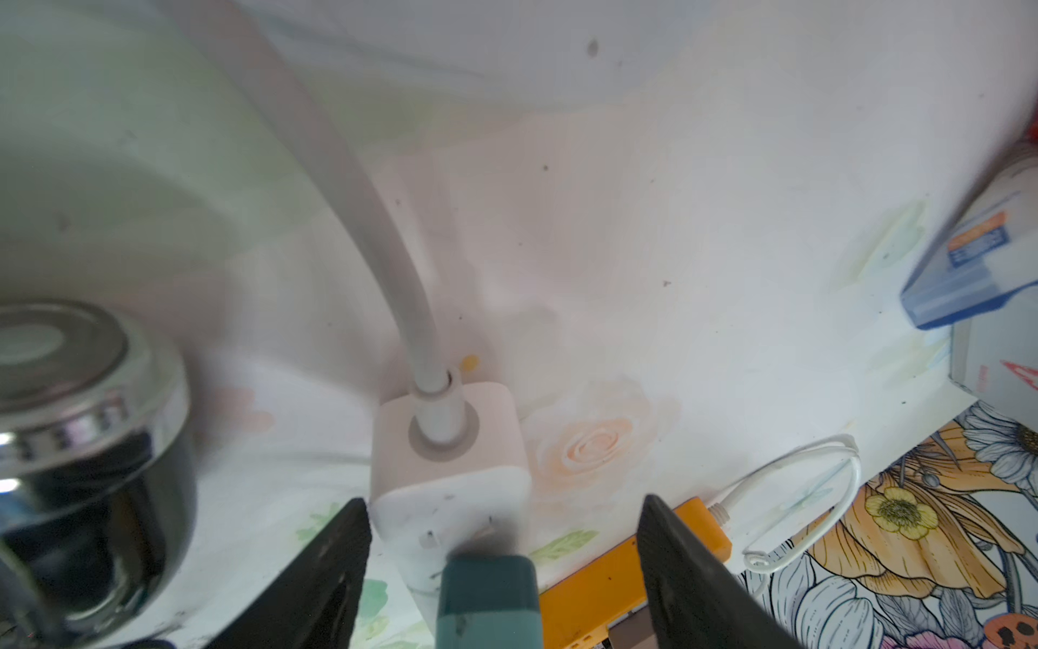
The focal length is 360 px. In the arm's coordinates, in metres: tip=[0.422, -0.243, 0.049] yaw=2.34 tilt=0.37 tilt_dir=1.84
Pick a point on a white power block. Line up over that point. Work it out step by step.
White power block: pixel (450, 466)
Going straight down, the gripper lands at: (508, 519)
Gap right in the image ≈ -0.012 m
Gap up in the image ≈ 0.021 m
Image right, in the arm's axes = (cos(yaw), sin(yaw)) = (cos(2.34), sin(2.34)) = (-0.696, 0.718)
Image up, in the arm's axes = (-sin(yaw), cos(yaw)) = (-0.718, -0.696)
Move = gap right × image right + gap up × image up = -0.012 × (-0.696, 0.718) + 0.021 × (-0.718, -0.696) = (-0.007, -0.023) m
Target = tip + move = (0.422, -0.243) + (-0.007, -0.023) = (0.415, -0.266) m
Distance to move = √((-0.007)² + (-0.023)²) = 0.024 m
Lined up before moving (within 0.02 m)? 0.024 ≥ 0.02, so no
